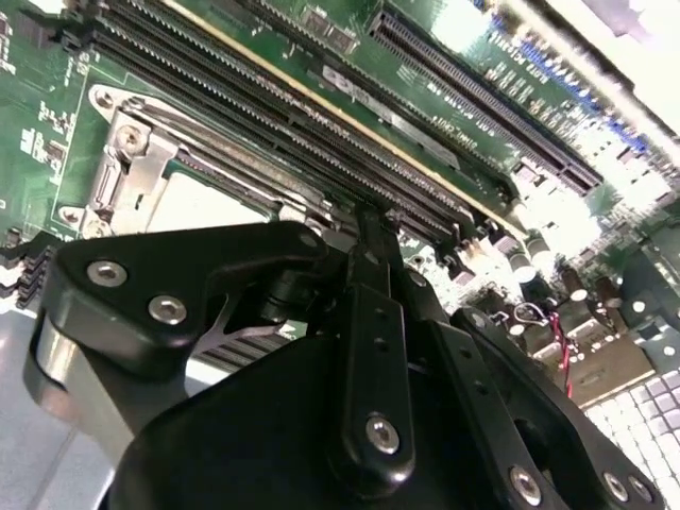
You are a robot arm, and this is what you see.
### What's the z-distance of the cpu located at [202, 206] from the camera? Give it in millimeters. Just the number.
151

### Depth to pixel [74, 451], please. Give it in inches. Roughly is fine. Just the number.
7

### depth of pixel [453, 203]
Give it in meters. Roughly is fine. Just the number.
0.15

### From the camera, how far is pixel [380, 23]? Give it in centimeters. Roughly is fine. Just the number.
11

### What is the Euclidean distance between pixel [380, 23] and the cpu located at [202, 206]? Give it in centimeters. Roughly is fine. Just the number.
9

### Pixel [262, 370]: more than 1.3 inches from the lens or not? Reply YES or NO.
YES

